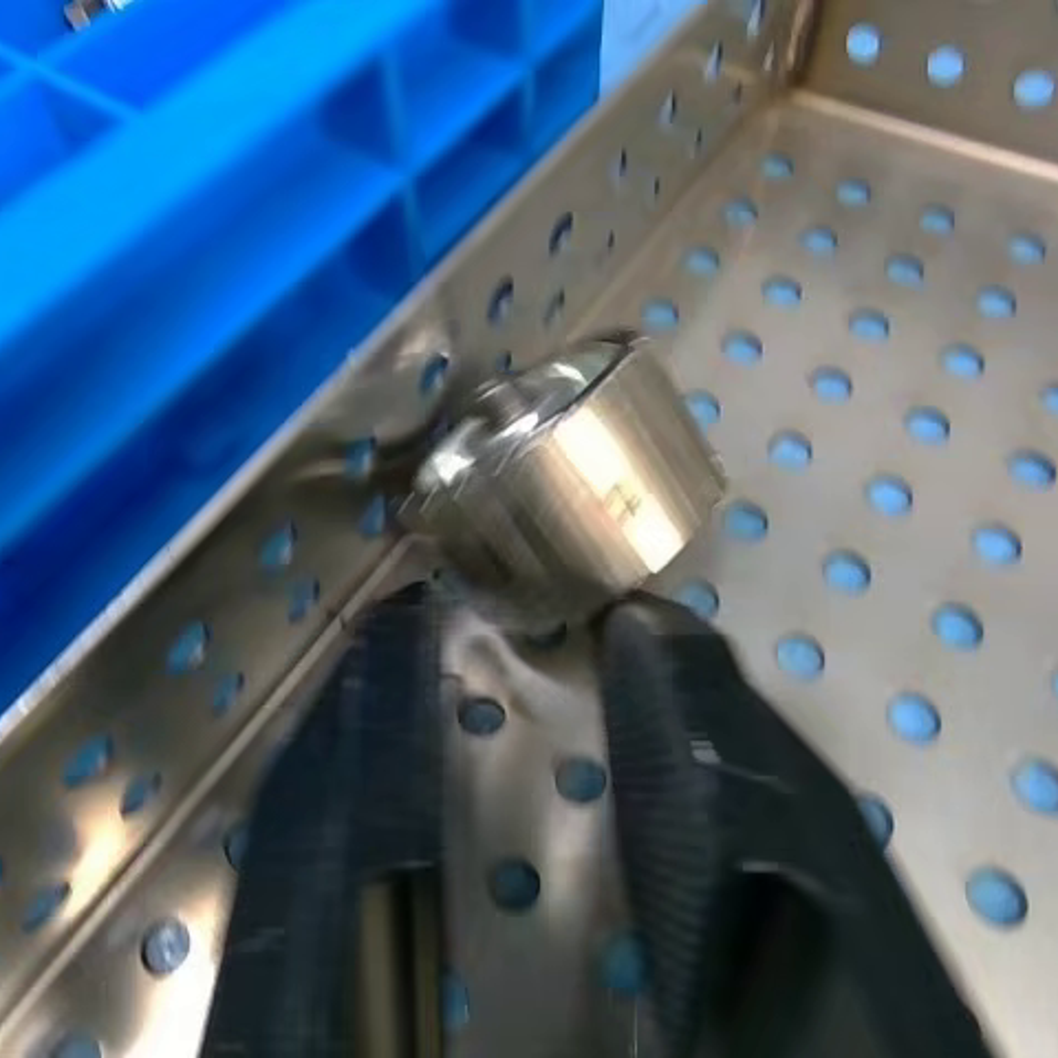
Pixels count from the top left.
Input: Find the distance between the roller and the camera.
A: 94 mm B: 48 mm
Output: A: 94 mm
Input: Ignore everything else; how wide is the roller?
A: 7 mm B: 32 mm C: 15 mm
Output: B: 32 mm
